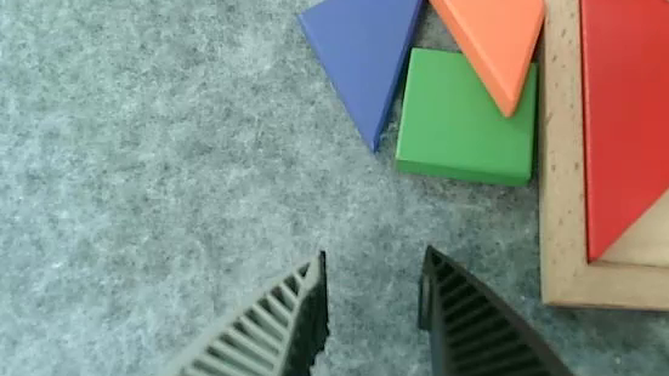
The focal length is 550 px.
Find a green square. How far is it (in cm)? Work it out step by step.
Location: (464, 126)
Edge pixels: (402, 108), (534, 127)
Apparent size = √((534 - 402)² + (127 - 108)²) = 133 px
Real size ≈ 3.4 cm
Depth = focal length × real size / apparent size = 550 × 3.4 / 133 = 14.1 cm
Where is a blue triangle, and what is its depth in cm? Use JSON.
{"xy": [366, 43], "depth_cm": 15.0}
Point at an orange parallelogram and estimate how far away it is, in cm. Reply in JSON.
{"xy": [488, 10], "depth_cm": 14.6}
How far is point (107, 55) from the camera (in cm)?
15.9
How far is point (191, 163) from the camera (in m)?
0.151
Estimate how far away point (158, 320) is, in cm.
14.3
